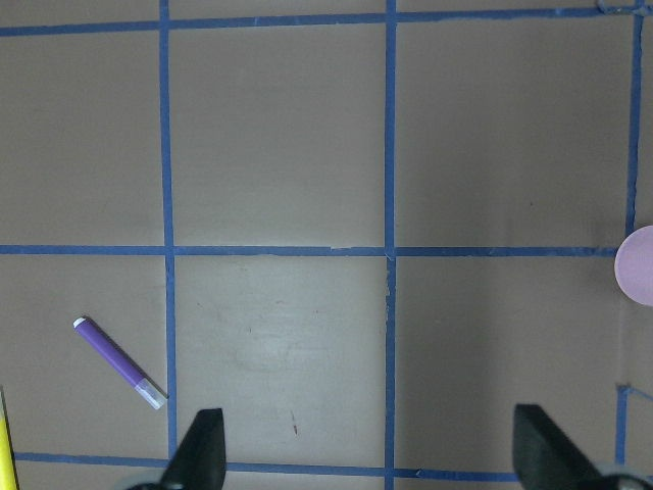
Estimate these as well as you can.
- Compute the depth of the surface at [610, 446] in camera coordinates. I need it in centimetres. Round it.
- 49 centimetres or so.
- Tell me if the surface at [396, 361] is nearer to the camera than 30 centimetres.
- no
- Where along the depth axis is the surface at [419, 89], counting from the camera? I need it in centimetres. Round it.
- Estimated at 49 centimetres.
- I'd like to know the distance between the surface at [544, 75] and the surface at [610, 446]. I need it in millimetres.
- approx 392 millimetres
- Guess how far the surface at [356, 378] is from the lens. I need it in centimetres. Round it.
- 51 centimetres from the camera.
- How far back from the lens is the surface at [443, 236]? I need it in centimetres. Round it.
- Somewhere near 50 centimetres.
